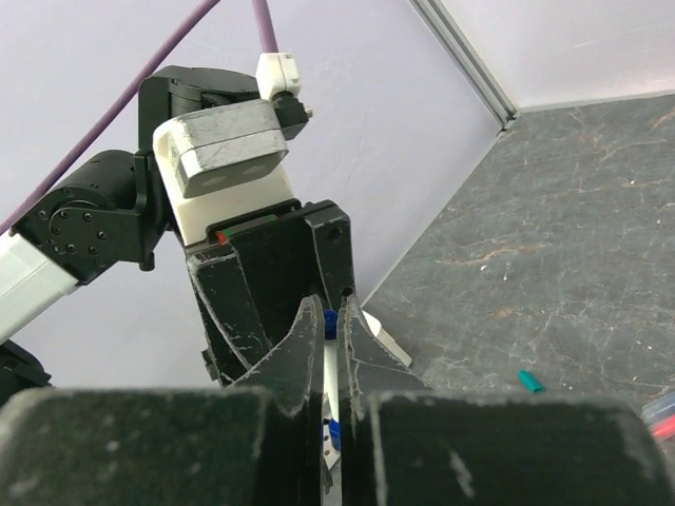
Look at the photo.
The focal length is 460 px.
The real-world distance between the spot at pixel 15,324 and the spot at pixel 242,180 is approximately 23.3 cm.
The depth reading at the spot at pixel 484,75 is 85.5 cm.
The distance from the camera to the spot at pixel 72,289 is 30.8 cm.
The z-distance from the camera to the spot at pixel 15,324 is 32.5 cm.
